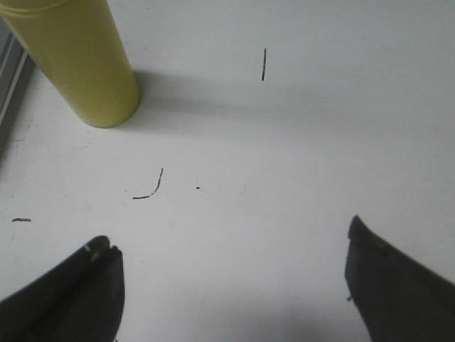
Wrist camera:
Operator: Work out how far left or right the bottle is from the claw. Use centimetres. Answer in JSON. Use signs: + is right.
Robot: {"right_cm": -10.1}
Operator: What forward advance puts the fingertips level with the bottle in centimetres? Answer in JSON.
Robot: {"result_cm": 14.8}
